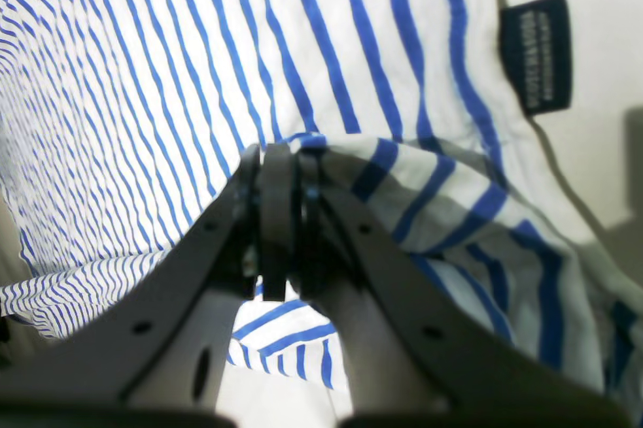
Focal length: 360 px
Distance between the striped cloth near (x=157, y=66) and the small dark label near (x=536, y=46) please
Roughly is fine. About 19cm
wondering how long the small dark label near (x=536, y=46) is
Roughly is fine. About 3cm
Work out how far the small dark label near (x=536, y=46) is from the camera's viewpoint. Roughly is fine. About 10cm
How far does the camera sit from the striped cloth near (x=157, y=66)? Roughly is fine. About 22cm
